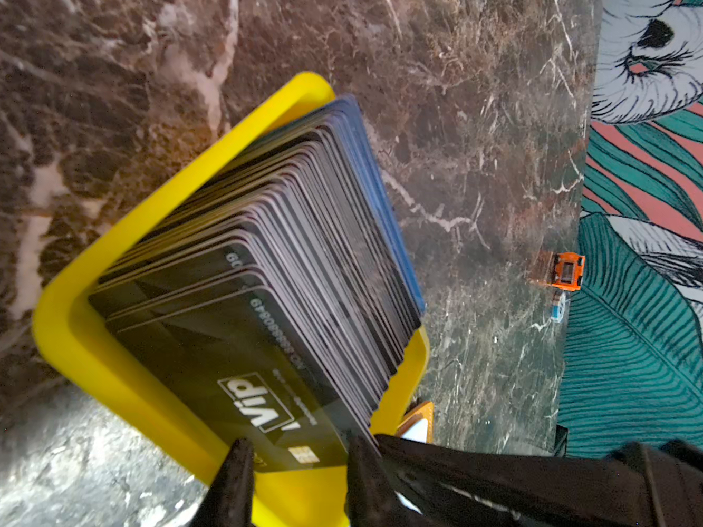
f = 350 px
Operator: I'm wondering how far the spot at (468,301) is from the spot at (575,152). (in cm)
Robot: about 36.0 cm
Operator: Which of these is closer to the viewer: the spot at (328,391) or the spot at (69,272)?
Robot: the spot at (69,272)
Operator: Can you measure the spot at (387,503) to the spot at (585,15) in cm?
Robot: about 63.2 cm
